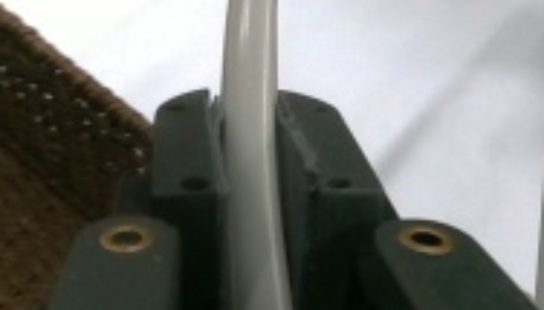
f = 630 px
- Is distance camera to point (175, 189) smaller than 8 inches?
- yes
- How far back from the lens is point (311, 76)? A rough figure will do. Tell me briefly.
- Close to 19 inches.
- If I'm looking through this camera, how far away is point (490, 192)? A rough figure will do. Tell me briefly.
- Roughly 17 inches.
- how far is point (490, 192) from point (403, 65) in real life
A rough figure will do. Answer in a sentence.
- They're about 5 inches apart.
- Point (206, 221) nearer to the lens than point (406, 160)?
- yes
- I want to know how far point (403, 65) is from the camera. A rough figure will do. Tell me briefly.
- Estimated at 20 inches.
